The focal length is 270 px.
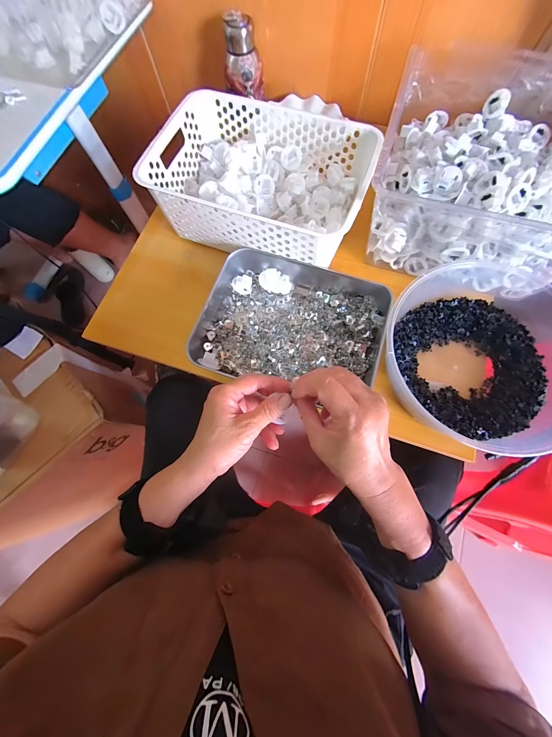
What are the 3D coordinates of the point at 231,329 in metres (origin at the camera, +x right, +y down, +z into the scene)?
(-0.069, -0.061, 0.419)

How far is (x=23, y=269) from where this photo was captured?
1.207m

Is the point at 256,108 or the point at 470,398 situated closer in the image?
the point at 470,398

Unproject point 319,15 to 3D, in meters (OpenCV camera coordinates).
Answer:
(0.073, -0.589, 0.454)

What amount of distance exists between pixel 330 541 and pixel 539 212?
52.8 centimetres

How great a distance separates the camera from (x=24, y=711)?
0.497 feet

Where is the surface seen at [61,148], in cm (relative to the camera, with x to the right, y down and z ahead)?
(-43.1, -44.2, 54.7)

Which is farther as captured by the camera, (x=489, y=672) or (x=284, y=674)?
(x=489, y=672)

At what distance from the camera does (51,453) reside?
0.445 meters

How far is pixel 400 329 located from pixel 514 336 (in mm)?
157

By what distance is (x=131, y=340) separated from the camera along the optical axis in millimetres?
501

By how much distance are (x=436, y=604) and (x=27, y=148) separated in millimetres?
700

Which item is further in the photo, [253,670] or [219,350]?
[219,350]

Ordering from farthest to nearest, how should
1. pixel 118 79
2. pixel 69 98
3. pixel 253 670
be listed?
pixel 118 79, pixel 69 98, pixel 253 670

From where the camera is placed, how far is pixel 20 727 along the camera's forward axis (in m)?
0.146

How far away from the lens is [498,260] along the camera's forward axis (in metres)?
0.372

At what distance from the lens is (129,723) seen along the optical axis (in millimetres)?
149

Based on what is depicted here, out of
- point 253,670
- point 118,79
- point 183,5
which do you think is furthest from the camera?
point 118,79

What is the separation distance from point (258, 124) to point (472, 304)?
43.3 cm

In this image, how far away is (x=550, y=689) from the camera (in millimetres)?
1066

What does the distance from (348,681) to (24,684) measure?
198mm

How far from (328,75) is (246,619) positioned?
2.664 feet

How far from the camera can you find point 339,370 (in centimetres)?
23.7
